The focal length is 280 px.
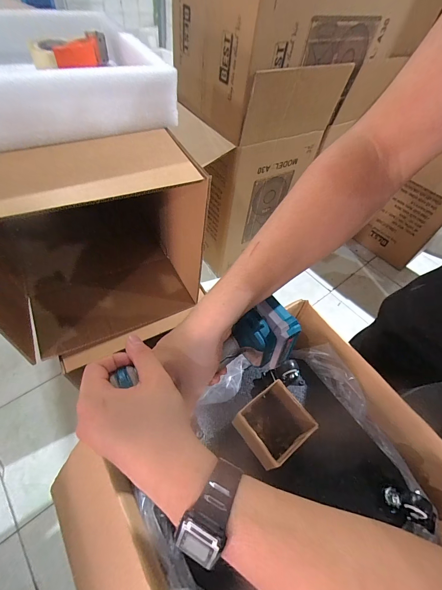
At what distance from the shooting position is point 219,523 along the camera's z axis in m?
0.17

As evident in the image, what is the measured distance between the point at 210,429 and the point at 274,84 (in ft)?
3.01

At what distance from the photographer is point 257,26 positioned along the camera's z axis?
0.71m

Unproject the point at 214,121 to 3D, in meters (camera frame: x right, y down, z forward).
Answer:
(-0.022, -0.617, 0.987)

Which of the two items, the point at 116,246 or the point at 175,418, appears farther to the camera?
the point at 116,246

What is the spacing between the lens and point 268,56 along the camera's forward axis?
0.80 metres

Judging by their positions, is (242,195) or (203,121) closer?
(203,121)

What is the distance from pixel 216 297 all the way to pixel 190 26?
1.07 meters

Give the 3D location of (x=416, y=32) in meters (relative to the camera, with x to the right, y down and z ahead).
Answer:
(0.720, -0.967, 1.021)

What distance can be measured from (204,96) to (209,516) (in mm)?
1171

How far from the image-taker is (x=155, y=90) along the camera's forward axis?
526 millimetres

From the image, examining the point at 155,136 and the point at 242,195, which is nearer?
the point at 155,136

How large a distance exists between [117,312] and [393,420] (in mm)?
709

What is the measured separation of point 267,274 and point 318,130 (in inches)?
43.63

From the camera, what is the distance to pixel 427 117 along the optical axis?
0.22 meters

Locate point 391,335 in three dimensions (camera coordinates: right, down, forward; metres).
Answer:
(0.350, 0.084, 0.568)

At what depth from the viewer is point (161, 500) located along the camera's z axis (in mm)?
198

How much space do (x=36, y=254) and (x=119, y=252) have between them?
0.818 feet

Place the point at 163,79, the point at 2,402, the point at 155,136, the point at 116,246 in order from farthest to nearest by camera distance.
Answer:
the point at 2,402
the point at 116,246
the point at 155,136
the point at 163,79

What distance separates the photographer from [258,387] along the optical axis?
0.53 meters

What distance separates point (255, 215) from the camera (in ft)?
4.19

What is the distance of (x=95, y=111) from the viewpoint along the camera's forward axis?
51.7 centimetres

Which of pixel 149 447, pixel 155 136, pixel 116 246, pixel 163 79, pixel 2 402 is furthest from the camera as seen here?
pixel 2 402
